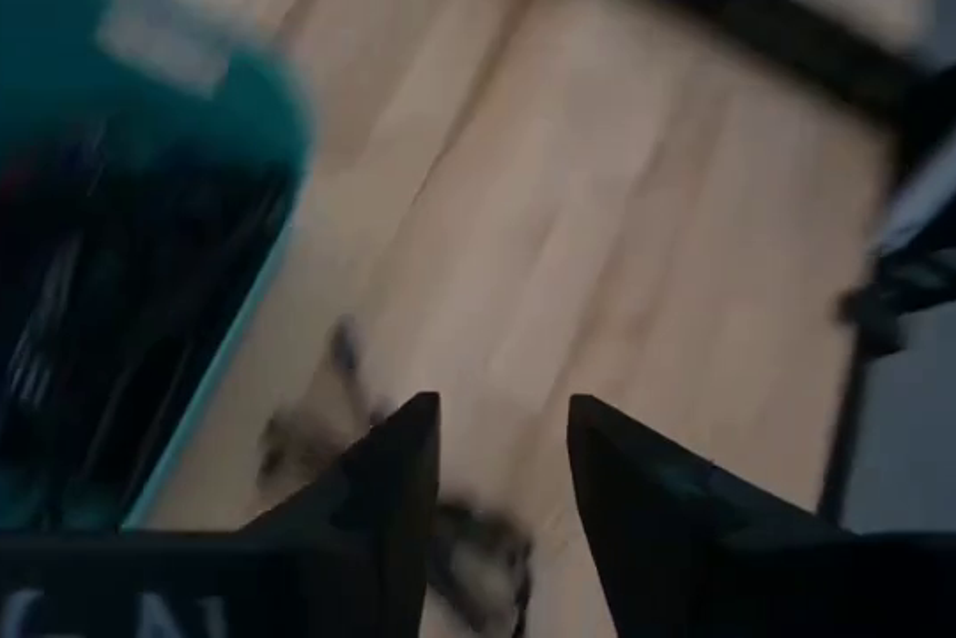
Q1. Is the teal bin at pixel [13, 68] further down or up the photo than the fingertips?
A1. Up

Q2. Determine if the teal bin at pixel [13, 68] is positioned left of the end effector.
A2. Yes

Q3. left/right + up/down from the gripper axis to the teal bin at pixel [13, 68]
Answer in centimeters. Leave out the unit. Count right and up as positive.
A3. -22.0, 7.7

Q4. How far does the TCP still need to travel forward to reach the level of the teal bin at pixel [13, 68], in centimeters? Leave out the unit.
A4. 19.3

